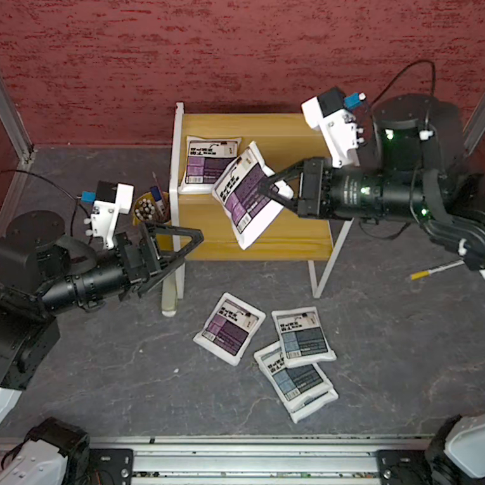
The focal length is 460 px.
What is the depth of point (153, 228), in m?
0.528
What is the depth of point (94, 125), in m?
1.233
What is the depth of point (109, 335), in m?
0.912
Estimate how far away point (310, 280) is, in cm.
99.4
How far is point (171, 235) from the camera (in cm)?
54.3
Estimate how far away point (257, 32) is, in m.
0.997
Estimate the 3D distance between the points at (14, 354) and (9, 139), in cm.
90.0
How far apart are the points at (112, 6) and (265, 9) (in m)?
0.320
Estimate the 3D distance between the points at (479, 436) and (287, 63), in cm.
79.1
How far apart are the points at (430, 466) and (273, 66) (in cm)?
82.3
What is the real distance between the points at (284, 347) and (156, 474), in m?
0.307
